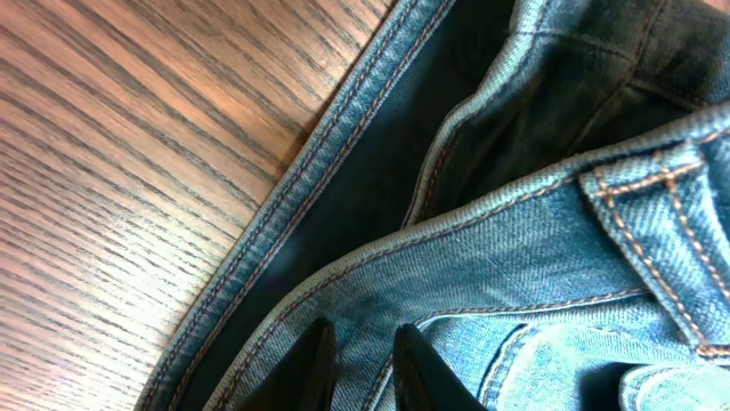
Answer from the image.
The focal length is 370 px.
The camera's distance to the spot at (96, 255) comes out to 97 mm.
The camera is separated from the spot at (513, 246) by 85 mm.
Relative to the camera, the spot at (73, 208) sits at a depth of 92 mm.
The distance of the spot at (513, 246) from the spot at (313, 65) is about 63 mm.
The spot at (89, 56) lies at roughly 79 mm from the camera.
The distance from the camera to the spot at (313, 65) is 88 mm.
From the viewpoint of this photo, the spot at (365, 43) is 88 mm away.
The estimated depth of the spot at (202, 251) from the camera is 102 mm.
